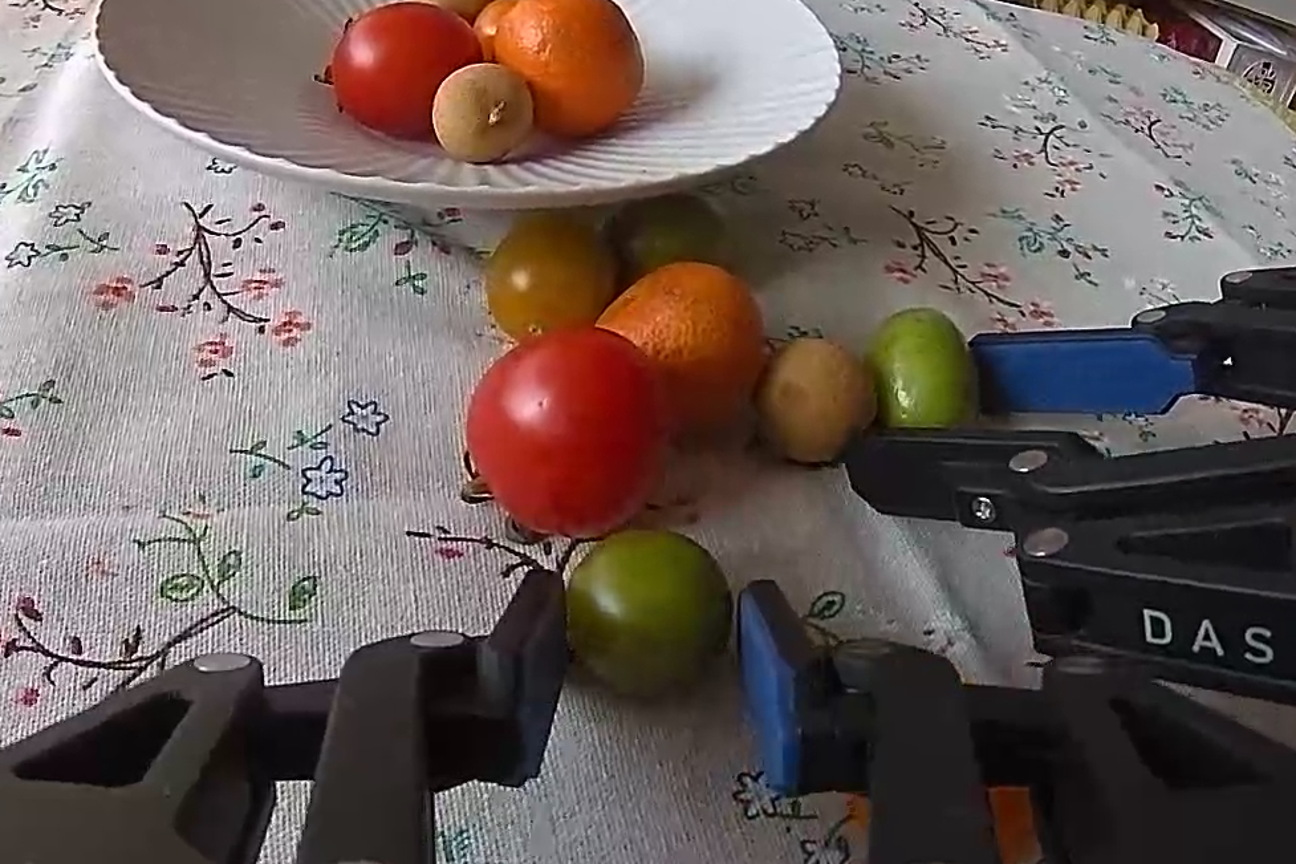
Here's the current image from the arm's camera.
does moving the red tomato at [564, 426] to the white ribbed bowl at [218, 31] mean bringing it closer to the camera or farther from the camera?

farther

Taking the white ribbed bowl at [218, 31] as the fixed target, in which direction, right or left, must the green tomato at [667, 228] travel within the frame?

left

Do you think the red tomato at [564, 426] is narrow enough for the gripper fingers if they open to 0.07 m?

Yes.

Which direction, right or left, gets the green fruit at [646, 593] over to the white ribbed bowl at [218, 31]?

left

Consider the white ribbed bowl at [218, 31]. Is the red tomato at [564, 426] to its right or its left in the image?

right

